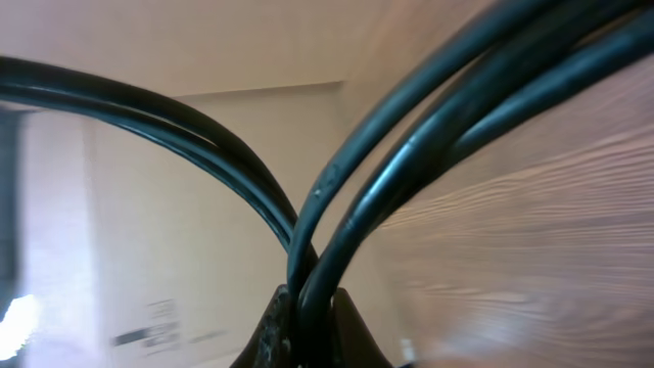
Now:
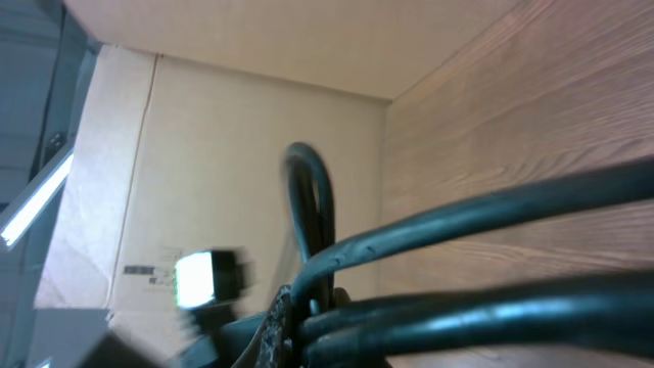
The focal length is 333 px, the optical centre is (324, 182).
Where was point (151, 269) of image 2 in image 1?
[143, 331]
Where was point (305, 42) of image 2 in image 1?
[229, 44]
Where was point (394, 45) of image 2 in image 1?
[320, 18]
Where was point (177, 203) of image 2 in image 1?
[152, 254]
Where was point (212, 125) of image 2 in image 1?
[165, 162]
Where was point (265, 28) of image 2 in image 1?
[182, 41]
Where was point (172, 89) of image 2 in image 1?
[113, 138]
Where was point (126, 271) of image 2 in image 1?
[116, 342]
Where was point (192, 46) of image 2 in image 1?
hidden
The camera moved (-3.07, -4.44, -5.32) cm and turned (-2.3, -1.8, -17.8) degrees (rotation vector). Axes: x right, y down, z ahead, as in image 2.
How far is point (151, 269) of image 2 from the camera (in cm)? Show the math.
In image 1: (143, 331)
Lens distortion: small
With the camera's turn undone = (143, 331) rotated by (2.3, 1.8, 17.8) degrees = (125, 254)
Disparity in x = 125 - 151 = -26 px
Pixels from centre = 125 - 324 = -199 px
Depth = (focal length * move right - pixels from centre * move ahead) / disparity = (333 * (-3.07) - (-199) * (-5.32)) / (-26) = (-1022.31 - 1058.68) / (-26) = -2080.99 / (-26) = 80.0 cm
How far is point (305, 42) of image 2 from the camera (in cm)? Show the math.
In image 1: (229, 44)
Lens distortion: small
With the camera's turn undone = (229, 44) rotated by (2.3, 1.8, 17.8) degrees = (288, 8)
Disparity in y = 8 - 42 = -34 px
Pixels from centre = 8 - 182 = -174 px
Depth = (focal length * move down - pixels from centre * move ahead) / disparity = (333 * (-4.44) - (-174) * (-5.32)) / (-34) = (-1478.52 - 925.68) / (-34) = -2404.2 / (-34) = 70.7 cm
